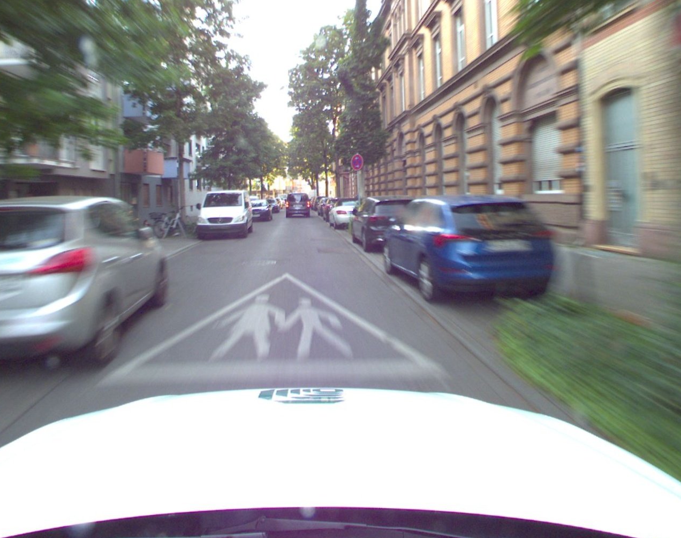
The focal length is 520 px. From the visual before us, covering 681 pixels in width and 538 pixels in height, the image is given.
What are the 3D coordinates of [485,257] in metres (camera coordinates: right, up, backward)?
(1.81, 0.18, -6.90)

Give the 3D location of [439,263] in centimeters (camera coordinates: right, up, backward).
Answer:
(126, 11, -701)

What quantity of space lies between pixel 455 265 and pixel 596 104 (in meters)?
7.09

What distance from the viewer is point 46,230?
4.34 m

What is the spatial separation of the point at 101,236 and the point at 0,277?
1041mm

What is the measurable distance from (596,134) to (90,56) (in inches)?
408

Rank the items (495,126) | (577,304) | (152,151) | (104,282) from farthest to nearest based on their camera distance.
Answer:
(152,151), (495,126), (577,304), (104,282)

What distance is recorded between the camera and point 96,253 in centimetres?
477

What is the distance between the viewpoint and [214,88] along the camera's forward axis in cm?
2168

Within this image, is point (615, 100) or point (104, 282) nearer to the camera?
point (104, 282)

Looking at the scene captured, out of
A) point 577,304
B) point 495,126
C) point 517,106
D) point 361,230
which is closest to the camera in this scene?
point 577,304

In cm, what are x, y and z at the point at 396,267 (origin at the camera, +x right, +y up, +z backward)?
(98, 6, -994)

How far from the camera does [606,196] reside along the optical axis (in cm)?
1180

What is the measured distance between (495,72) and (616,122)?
21.0 ft

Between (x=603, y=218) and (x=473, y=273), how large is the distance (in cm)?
650

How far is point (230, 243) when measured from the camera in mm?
16945

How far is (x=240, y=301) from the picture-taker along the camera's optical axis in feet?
24.6

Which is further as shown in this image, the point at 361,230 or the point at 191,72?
the point at 361,230

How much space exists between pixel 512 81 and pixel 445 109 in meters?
7.01

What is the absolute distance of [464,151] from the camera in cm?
1969

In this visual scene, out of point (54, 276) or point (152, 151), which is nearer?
point (54, 276)

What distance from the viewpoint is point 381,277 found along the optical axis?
9834mm

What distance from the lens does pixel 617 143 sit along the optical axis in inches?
434
